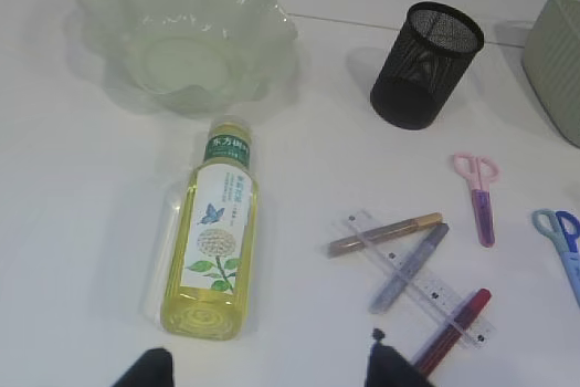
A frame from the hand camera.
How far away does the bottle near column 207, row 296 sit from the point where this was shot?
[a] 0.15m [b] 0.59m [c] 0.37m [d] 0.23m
[c] 0.37m

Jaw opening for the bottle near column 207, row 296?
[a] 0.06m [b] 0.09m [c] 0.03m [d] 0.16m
[a] 0.06m

